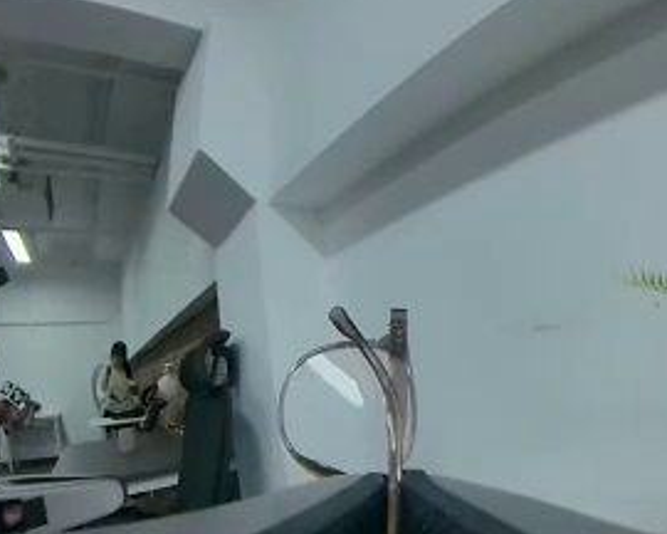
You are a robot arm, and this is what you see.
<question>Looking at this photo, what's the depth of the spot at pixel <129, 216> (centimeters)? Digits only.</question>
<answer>446.4</answer>
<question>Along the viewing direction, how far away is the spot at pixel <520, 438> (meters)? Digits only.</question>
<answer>0.546</answer>
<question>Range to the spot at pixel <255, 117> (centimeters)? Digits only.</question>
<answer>109.4</answer>
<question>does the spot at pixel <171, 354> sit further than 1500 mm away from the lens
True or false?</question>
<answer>True.</answer>
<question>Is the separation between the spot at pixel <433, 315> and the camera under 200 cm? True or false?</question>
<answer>True.</answer>
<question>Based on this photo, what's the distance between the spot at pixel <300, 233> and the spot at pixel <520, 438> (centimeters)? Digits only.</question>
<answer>76.6</answer>
